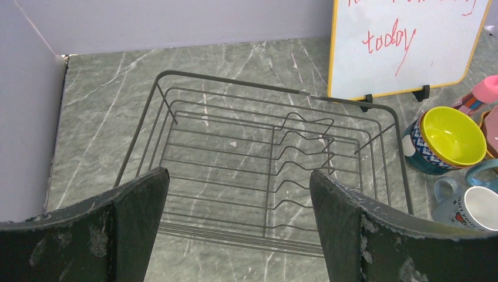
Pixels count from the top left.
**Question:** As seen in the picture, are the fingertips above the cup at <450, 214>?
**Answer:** Yes.

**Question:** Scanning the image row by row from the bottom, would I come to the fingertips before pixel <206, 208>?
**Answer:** No.

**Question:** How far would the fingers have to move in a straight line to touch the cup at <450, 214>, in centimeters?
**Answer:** Measured at the fingertips, my distance to the cup at <450, 214> is 44.0cm.

